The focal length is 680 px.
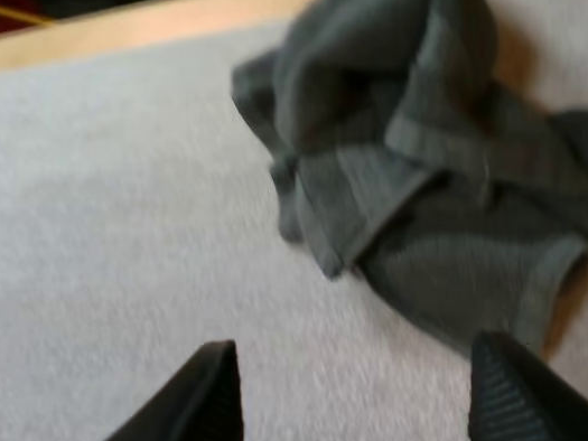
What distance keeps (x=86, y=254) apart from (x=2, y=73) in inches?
11.65

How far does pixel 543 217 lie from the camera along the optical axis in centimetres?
35.1

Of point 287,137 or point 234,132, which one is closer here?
point 287,137

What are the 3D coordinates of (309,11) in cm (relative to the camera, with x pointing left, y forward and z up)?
(-1.2, 53.7, 16.3)

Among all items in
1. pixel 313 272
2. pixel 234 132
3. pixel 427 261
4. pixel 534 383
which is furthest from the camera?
pixel 234 132

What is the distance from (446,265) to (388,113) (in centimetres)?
11.3

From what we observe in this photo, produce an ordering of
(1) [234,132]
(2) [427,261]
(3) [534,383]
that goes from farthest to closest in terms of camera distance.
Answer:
(1) [234,132] → (2) [427,261] → (3) [534,383]

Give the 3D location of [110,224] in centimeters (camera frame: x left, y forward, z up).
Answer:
(14.6, 55.2, -0.3)

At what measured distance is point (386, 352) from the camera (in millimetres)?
399

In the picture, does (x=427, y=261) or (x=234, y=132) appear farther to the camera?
(x=234, y=132)

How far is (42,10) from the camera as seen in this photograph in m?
1.301

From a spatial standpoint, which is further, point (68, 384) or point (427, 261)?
point (68, 384)

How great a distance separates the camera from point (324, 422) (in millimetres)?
395

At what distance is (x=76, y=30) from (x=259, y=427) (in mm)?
482

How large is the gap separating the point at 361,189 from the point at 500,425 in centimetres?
30.1

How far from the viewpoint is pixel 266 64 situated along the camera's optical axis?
0.560 m

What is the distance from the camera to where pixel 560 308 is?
14.54 inches

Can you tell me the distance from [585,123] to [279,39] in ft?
0.930

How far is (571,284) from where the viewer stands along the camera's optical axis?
37.1 centimetres

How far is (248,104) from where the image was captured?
535mm

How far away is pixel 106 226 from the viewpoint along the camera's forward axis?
55.3 centimetres

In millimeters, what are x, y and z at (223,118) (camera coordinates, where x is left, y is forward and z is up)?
(57, 561, 84)

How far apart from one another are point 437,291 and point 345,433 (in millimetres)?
97
